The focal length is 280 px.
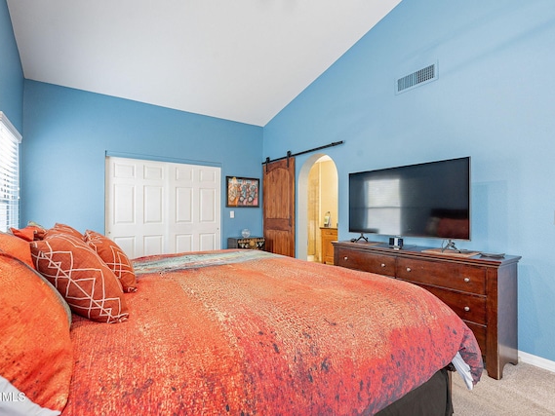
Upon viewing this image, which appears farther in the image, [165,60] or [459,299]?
[165,60]

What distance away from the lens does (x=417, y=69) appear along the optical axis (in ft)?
10.4

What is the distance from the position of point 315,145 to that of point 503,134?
236cm

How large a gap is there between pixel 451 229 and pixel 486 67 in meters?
1.51

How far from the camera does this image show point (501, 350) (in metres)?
2.19

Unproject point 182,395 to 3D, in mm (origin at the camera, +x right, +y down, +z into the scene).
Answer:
(-243, 478, 719)

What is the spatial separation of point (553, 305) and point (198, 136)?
476 centimetres

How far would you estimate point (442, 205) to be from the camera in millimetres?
2700

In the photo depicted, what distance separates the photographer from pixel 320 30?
11.6 feet

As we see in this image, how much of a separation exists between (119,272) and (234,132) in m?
4.15

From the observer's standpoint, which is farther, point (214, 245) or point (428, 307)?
point (214, 245)

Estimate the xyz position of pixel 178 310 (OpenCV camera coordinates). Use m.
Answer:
(-0.40, 0.41, 1.13)

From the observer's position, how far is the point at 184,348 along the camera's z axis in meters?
0.85

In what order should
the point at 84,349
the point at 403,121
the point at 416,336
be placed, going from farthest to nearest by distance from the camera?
1. the point at 403,121
2. the point at 416,336
3. the point at 84,349

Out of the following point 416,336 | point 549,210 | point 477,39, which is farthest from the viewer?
point 477,39

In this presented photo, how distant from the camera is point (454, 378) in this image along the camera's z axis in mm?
2136

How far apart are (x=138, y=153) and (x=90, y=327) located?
385 cm

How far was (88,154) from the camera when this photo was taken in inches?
154

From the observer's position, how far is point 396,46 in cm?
338

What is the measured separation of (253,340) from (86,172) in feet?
13.3

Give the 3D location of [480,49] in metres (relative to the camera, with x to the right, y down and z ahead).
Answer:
(1.87, -1.47, 2.71)

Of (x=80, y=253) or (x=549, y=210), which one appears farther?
(x=549, y=210)

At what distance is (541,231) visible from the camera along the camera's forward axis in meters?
2.35
